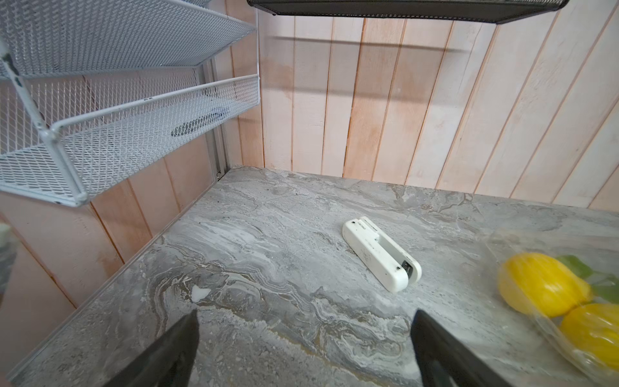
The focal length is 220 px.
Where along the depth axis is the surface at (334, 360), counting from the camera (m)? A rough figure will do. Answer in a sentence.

The camera is separated from the surface at (334, 360) by 0.19 m.

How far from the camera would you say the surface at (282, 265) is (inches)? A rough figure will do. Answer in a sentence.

From the viewpoint of this photo, the surface at (282, 265) is 11 in away.

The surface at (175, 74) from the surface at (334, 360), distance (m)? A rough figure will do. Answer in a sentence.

The surface at (175, 74) and the surface at (334, 360) sit about 0.41 m from each other.

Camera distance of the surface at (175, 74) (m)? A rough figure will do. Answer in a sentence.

From the viewpoint of this photo, the surface at (175, 74) is 0.34 m away.

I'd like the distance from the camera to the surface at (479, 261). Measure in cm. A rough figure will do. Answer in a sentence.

The range from the camera to the surface at (479, 261) is 29 cm.

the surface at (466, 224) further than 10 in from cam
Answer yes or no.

Yes

